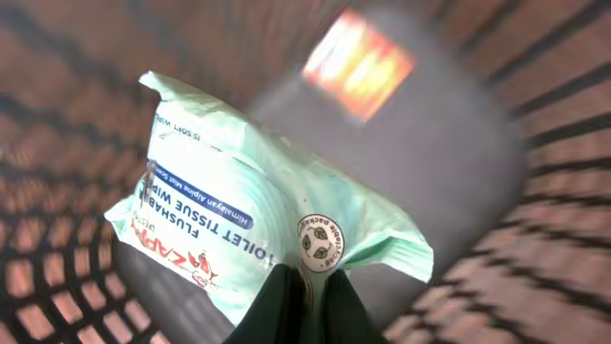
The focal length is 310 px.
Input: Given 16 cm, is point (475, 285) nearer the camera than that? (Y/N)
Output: N
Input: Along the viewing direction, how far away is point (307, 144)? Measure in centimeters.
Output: 28.1 cm from the camera.
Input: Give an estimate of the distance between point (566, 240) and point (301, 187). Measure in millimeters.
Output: I'd say 205 mm.
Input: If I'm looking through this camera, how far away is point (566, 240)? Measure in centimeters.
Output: It's 19.8 cm away.
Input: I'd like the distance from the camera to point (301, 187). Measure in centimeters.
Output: Estimated at 8.9 cm.
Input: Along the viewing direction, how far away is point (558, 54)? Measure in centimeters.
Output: I'd estimate 20.5 cm.
